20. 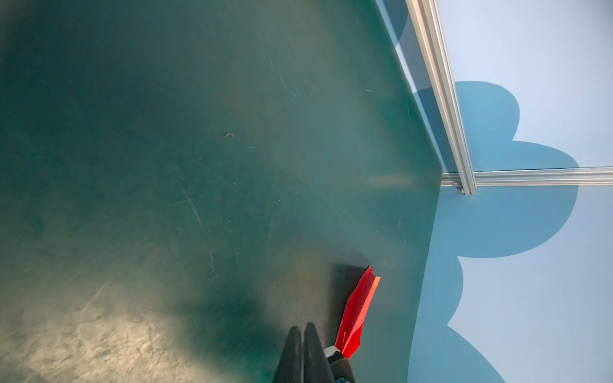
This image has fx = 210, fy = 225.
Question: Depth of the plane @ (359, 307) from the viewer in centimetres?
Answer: 36.9 centimetres

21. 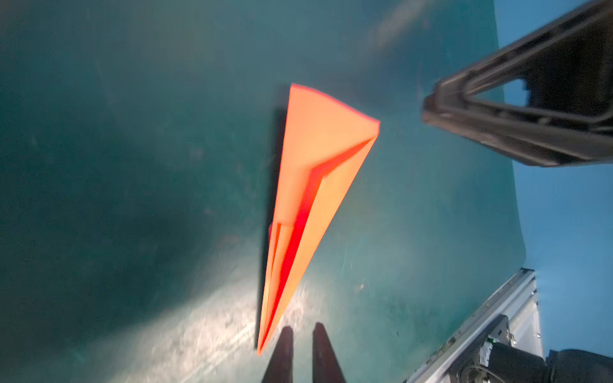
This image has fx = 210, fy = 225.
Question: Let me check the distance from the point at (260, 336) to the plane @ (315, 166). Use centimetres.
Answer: 13.1 centimetres

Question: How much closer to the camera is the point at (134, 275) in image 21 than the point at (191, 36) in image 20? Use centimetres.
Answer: 5.3 centimetres

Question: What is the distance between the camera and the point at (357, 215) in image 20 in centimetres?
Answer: 38.9 centimetres

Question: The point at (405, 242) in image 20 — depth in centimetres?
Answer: 56.5 centimetres

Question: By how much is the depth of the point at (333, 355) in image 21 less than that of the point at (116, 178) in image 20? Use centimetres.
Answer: 8.5 centimetres

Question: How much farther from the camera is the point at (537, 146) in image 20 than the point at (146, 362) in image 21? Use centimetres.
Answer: 44.2 centimetres

